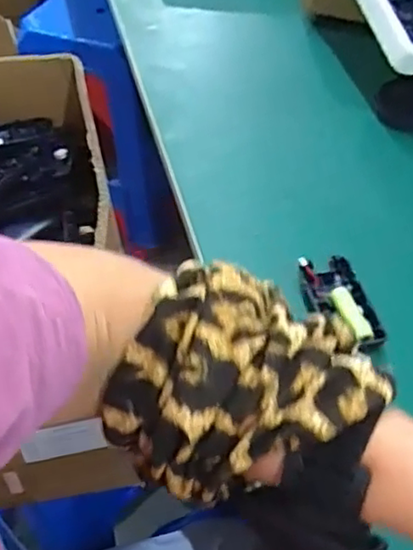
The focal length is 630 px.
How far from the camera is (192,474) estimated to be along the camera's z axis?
270 mm

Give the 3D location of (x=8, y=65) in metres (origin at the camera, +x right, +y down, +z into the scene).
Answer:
(-0.198, -0.204, 0.654)

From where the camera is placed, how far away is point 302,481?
268 millimetres

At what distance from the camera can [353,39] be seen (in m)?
0.782

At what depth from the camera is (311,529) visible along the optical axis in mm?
281

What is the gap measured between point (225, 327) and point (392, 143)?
0.457 meters

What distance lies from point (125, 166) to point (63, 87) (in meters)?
0.722

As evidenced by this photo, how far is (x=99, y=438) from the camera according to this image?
540mm

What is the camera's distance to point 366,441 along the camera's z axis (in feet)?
0.834

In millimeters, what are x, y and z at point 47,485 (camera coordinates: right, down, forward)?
(-151, 201, 575)

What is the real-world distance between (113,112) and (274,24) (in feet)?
1.842

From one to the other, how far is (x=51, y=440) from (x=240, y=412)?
1.071 ft

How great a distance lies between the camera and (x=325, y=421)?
0.254 meters

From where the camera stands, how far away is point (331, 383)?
0.263 meters

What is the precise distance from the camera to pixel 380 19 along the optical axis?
2.172 ft

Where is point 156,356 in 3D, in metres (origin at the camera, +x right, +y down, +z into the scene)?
(-0.021, 0.036, 0.267)
